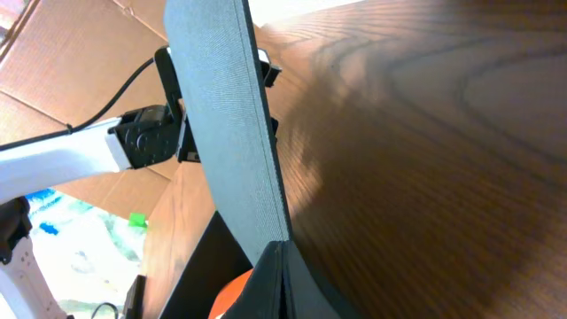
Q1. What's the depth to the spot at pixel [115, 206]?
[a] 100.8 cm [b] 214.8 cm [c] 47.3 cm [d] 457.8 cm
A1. a

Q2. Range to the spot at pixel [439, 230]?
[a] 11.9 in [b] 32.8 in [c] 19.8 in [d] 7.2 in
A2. d

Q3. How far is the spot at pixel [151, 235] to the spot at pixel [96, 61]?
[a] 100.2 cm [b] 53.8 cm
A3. b

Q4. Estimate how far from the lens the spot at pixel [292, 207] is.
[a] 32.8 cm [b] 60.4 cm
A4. a

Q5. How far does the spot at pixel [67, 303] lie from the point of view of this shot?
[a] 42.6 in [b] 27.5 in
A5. a

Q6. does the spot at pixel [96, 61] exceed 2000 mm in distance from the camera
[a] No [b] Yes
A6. a

